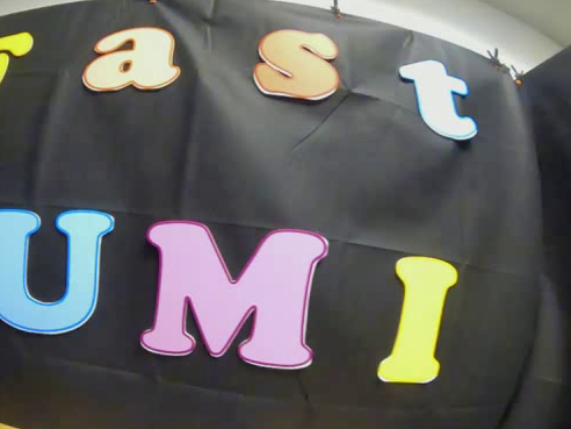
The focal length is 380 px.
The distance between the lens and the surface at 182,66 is 78 cm.
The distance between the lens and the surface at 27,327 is 62 cm.
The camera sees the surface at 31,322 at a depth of 63 cm.
